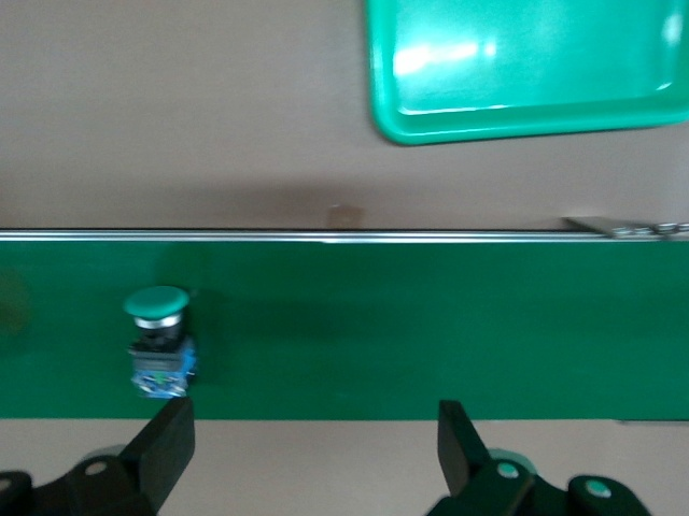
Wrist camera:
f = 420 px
(1) Please find the distance between the green tray at (467, 69) and the gripper's fingertips. (in centimetres) Tell me briefly.
Solution: 27.6 centimetres.
(2) Please find the distance between the green-capped button at (154, 303) and the gripper's fingertips. (in centimetres) Tell me briefly.
Solution: 17.2 centimetres.
